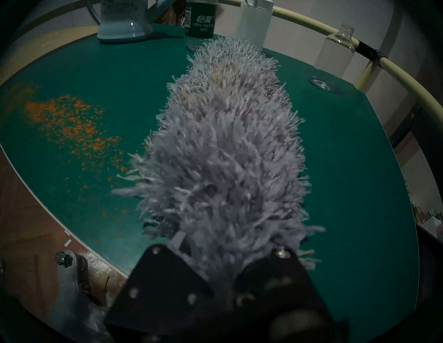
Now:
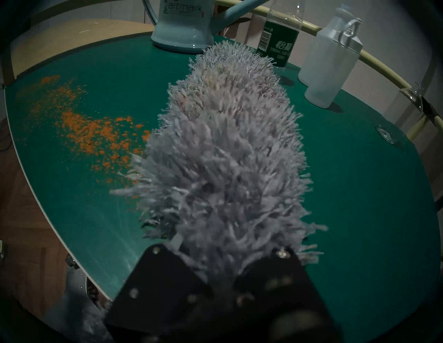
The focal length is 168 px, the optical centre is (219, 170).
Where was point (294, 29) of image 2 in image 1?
[211, 3]
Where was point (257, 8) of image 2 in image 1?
out of view
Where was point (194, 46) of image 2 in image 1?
[134, 35]
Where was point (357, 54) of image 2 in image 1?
[269, 12]
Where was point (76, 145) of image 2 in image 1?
[33, 118]
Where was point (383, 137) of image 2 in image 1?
[317, 86]
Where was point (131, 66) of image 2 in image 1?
[78, 61]
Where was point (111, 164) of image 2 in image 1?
[53, 123]
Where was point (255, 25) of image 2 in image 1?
hidden
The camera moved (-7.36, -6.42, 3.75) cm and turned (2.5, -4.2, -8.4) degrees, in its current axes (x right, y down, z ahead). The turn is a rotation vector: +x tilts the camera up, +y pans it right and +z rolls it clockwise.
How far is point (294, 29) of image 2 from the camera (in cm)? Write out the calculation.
Same point in image 1: (211, 3)
Lens distortion: too large to triangulate
Depth by eye ~ 23.4 cm
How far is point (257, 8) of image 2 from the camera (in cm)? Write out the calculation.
Same point in image 1: out of view, so can't triangulate
Depth by eye ~ 37.9 cm
